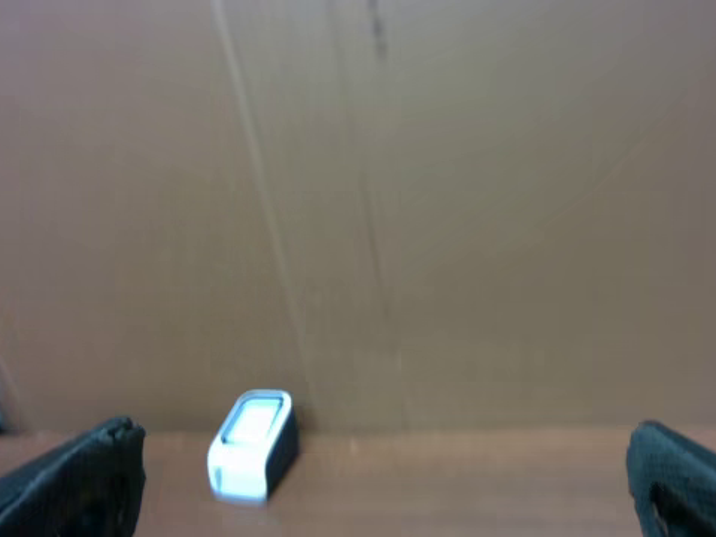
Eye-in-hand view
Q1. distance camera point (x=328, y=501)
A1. About 0.611 meters.

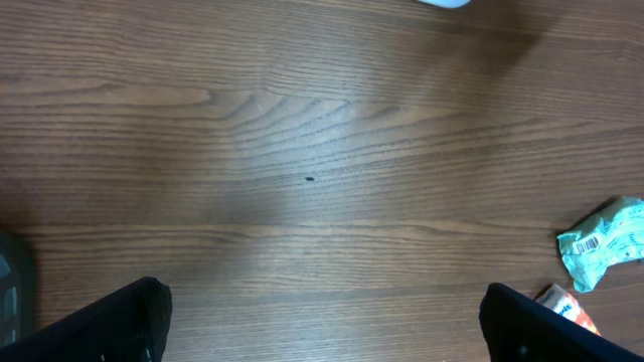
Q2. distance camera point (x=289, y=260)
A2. About 0.320 meters.

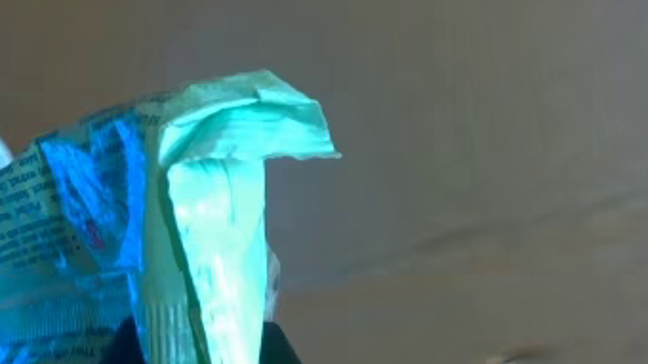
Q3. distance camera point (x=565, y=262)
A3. About 0.227 meters.

